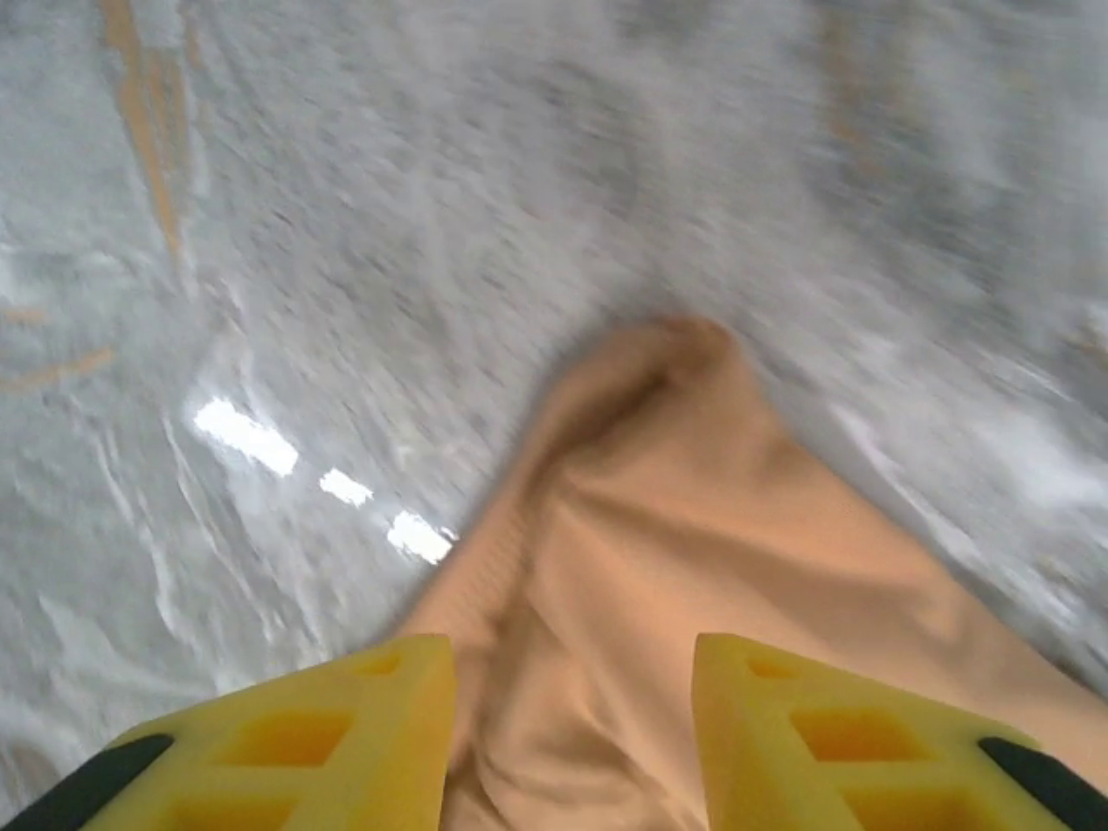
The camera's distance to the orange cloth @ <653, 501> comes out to one hundred thirty-four millimetres.
